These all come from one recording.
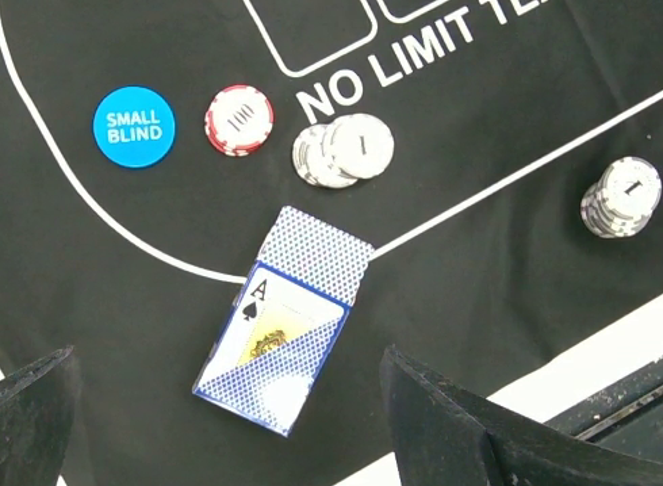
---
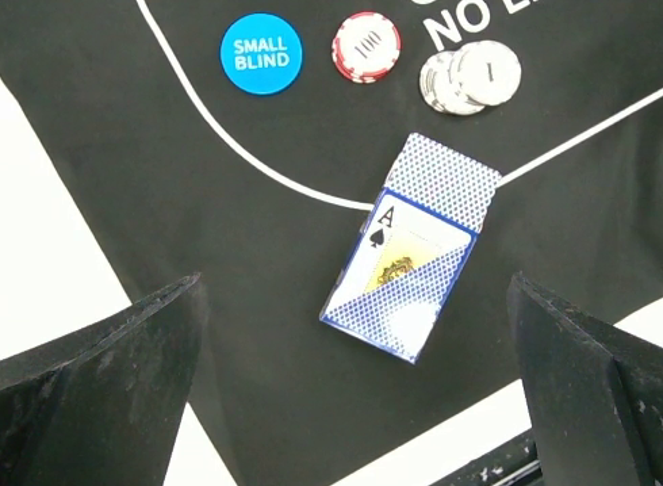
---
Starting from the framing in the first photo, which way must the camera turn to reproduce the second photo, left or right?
left
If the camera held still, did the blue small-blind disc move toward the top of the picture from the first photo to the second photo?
yes
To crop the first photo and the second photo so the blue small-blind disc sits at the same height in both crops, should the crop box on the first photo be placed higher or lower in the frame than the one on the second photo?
lower
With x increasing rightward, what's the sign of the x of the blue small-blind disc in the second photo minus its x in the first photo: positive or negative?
positive
